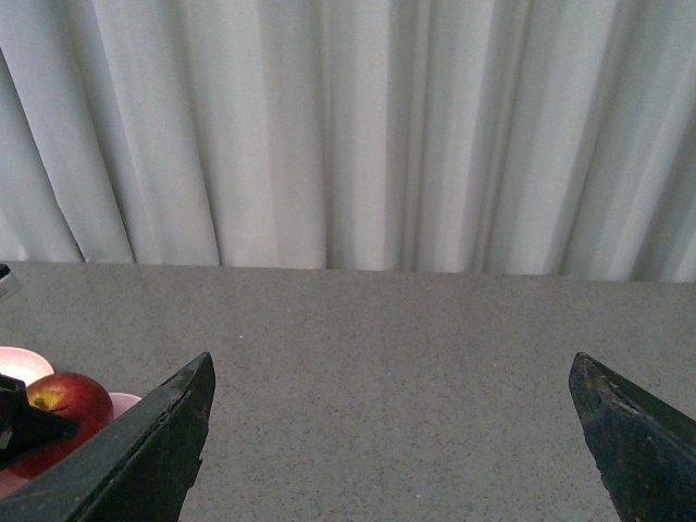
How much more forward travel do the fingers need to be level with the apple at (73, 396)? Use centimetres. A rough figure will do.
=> 16 centimetres
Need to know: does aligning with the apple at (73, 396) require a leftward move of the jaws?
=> yes
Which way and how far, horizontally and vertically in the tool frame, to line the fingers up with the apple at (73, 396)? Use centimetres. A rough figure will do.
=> left: 22 centimetres; down: 18 centimetres
